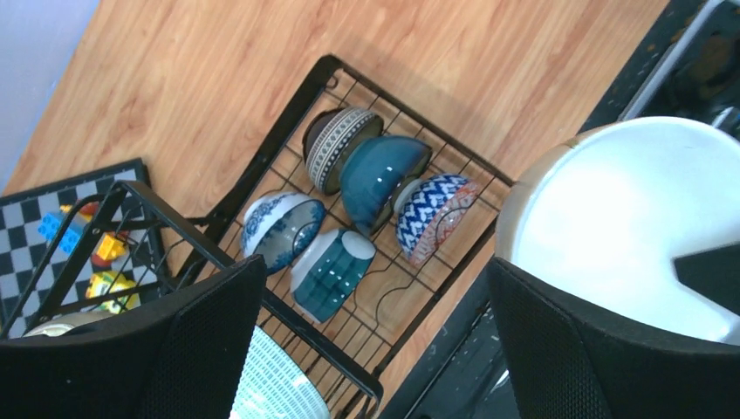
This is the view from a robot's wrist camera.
Compared with the jaws, is the white bowl near (276, 390) on the left or the right?

Left.

How far would my fingertips travel in a straight line to get to the rack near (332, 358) (centimeters)?

14.0 cm.

Tell me the along-axis distance from the gripper's tips to the teal bowl near (389, 159). Report lengths in centimeters.

20.7 cm.

What depth does the camera see the white bowl near (276, 390) at (centimeters)?

22.9 cm.

What's the lateral misalignment of the teal bowl near (389, 159) relative to the jaws (centimeters)?

1.0 cm right.

